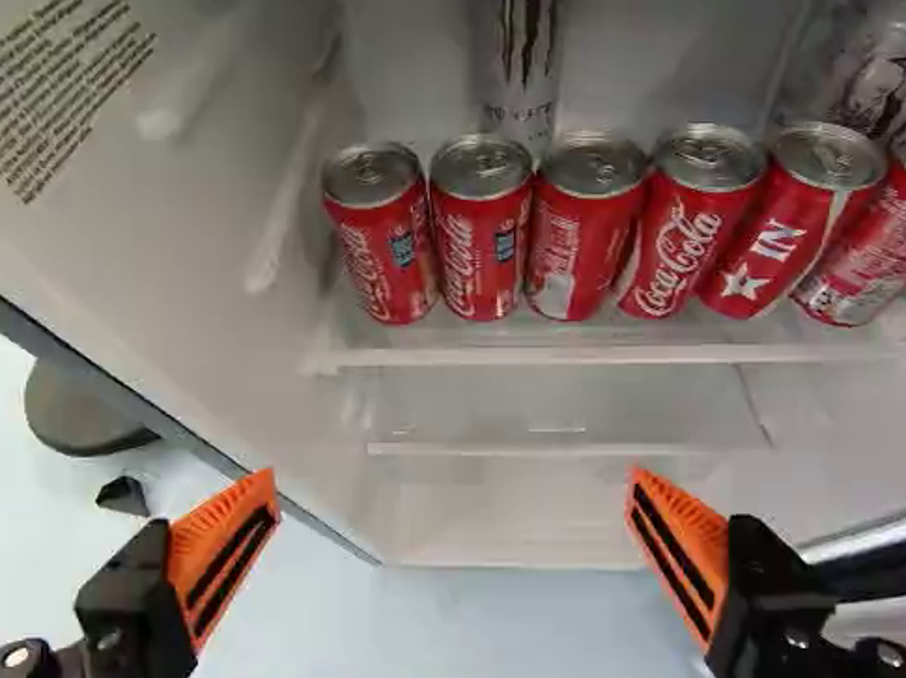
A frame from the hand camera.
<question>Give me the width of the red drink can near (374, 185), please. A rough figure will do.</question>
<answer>5 centimeters.</answer>
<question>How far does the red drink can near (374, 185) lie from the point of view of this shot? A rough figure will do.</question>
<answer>23 centimeters.</answer>
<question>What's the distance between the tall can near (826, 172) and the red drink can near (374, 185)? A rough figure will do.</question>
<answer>22 centimeters.</answer>
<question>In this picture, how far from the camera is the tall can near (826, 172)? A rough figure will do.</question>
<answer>21 centimeters.</answer>
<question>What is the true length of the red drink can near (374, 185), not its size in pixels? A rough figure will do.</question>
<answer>11 centimeters.</answer>
